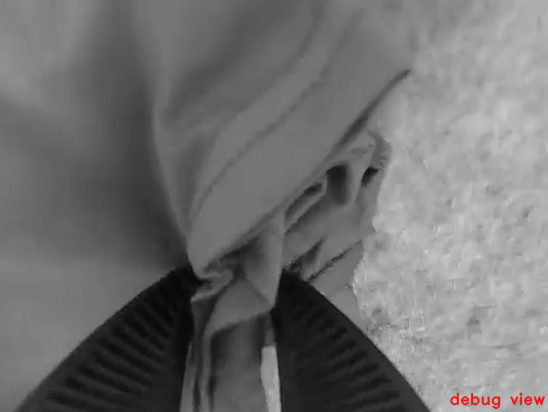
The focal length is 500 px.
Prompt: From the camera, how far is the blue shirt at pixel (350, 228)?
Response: 14.5cm.

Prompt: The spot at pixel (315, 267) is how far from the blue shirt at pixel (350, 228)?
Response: 1.5cm.

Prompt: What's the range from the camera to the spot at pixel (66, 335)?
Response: 15.0cm.

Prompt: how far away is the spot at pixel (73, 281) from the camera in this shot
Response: 14.6cm.

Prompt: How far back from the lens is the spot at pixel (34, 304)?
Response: 14.6cm.

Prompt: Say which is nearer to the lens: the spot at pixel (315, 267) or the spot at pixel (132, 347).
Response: The spot at pixel (132, 347).

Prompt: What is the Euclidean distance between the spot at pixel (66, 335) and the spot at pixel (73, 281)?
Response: 1.7cm.

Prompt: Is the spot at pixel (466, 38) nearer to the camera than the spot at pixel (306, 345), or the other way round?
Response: The spot at pixel (306, 345).

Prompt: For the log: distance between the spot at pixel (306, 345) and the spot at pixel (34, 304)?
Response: 8.7cm.

